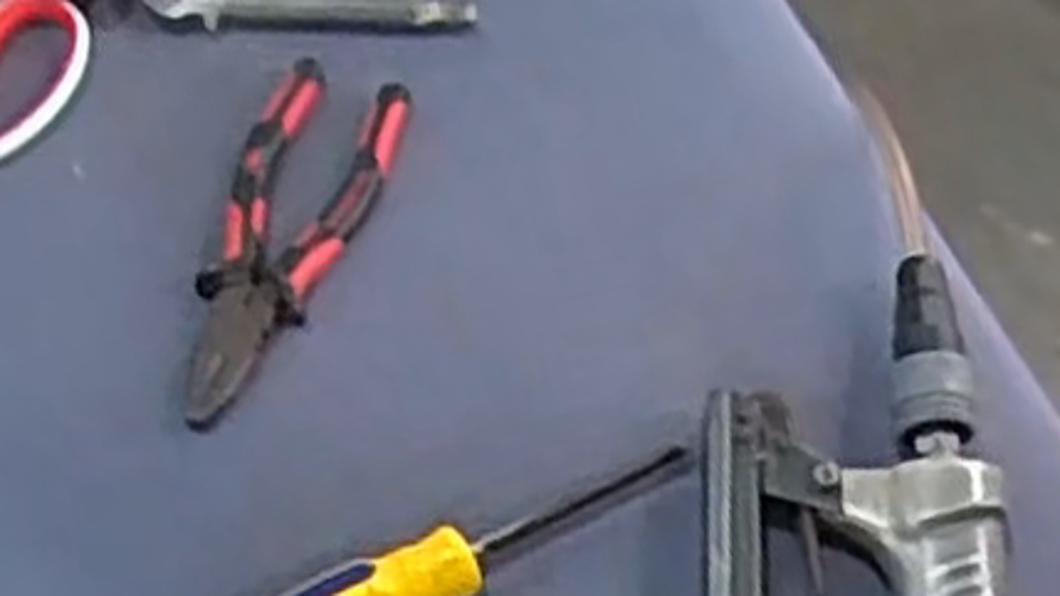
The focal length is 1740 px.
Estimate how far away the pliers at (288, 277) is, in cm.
63.9
